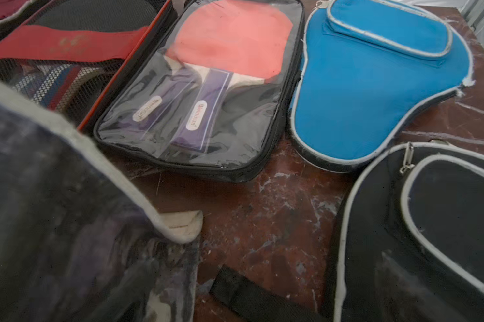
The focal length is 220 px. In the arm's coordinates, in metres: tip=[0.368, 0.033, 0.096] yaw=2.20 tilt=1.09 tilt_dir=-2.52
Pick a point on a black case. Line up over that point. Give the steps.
Black case: at (463, 231)
Going straight down, the gripper lands at: (262, 283)
Gap right in the image: about 0.129 m
Gap up in the image: about 0.024 m
Image right, in the arm's axes = (cos(yaw), sin(yaw)) = (cos(2.20), sin(2.20)) = (-0.589, 0.808)
Image up, in the arm's axes = (-sin(yaw), cos(yaw)) = (-0.808, -0.589)
Move = gap right * image right + gap up * image up = 0.129 * (-0.589, 0.808) + 0.024 * (-0.808, -0.589) = (-0.095, 0.090) m
Goal = tip + move = (0.368, 0.033) + (-0.095, 0.090) = (0.273, 0.123) m
Length of the move = sqrt((-0.095)^2 + 0.090^2) = 0.131 m
Lined up before the move (within 0.02 m)? 0.131 >= 0.02, so no
